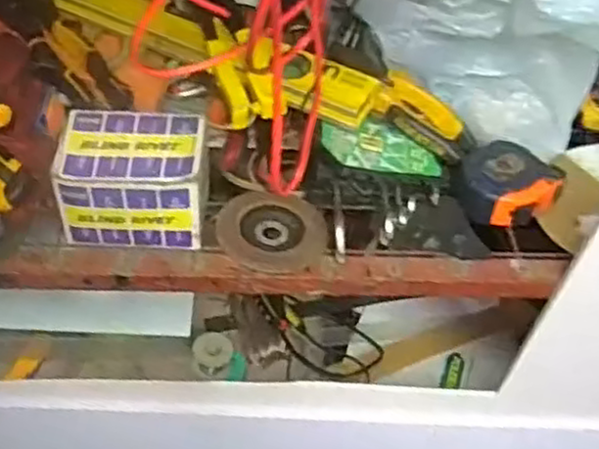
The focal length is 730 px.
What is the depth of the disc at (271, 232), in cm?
62.7
